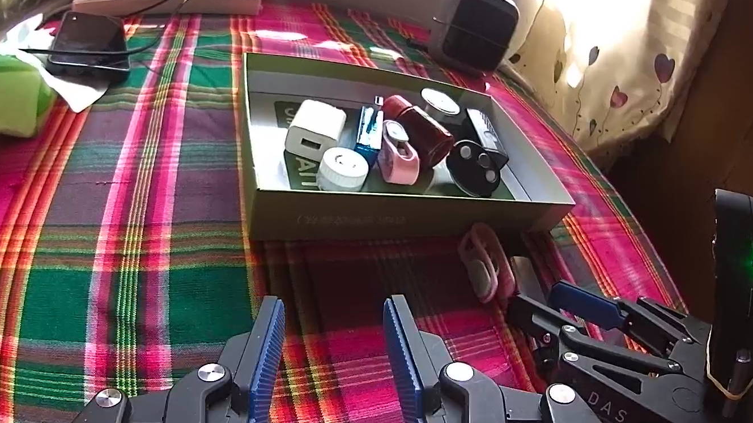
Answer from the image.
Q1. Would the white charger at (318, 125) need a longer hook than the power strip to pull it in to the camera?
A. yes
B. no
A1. B. no

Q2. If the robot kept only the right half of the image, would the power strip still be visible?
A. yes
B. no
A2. B. no

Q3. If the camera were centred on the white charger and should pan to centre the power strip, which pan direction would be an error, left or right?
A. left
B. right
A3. B. right

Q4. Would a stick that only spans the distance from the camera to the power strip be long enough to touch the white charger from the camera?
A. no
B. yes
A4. B. yes

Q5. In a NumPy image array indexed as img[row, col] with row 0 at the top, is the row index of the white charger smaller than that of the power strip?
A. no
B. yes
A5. A. no

